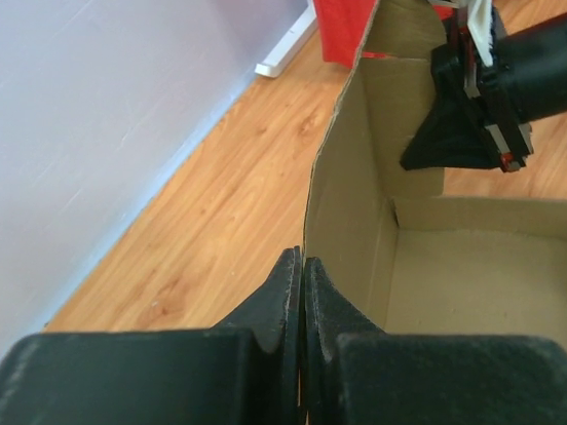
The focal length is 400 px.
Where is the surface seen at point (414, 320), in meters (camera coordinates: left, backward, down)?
(-0.129, -0.387, 0.107)

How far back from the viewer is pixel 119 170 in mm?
585

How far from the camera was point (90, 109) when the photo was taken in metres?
0.523

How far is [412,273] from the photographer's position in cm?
41.1

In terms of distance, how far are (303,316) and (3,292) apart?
0.581 metres

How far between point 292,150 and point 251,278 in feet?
0.626

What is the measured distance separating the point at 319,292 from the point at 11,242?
54.3 cm

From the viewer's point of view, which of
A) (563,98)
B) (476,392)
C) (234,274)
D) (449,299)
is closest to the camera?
(476,392)

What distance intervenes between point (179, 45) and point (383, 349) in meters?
0.617

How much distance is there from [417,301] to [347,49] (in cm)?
34.2

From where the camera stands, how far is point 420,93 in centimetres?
26.4

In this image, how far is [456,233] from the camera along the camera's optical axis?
41.6 cm

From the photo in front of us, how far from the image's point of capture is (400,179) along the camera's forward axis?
35.5 centimetres

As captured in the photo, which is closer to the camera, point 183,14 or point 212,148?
point 183,14

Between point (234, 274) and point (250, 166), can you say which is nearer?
point (234, 274)

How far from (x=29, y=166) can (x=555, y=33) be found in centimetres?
54.1

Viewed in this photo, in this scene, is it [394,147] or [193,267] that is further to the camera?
[193,267]

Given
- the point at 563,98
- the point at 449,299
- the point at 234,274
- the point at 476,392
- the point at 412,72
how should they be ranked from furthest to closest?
the point at 234,274
the point at 449,299
the point at 412,72
the point at 563,98
the point at 476,392

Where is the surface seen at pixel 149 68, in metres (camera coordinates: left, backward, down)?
(0.183, -0.557, -0.198)

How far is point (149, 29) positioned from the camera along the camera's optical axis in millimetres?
536

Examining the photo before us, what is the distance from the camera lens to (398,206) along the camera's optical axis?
1.322ft

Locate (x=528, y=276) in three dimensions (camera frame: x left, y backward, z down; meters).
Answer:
(-0.237, -0.373, 0.062)

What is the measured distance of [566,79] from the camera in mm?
210
